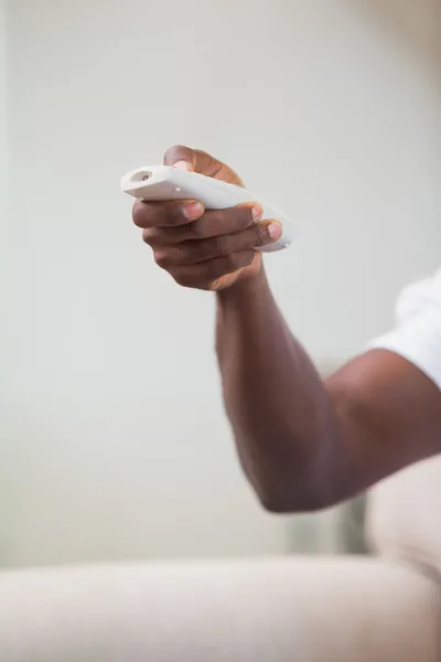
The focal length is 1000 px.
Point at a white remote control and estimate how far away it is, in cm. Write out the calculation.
Location: (201, 192)
Edge pixels: (126, 174), (293, 227)
Size in pixels = √((293 - 126)² + (227 - 174)²) = 175 px
Physical size ≈ 14.0 cm
Depth = focal length · physical size / size in pixels = 1000 · 14.0 / 175 = 80.0 cm
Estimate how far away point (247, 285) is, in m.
0.984
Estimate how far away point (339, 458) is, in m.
1.124
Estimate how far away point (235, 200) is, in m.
0.847
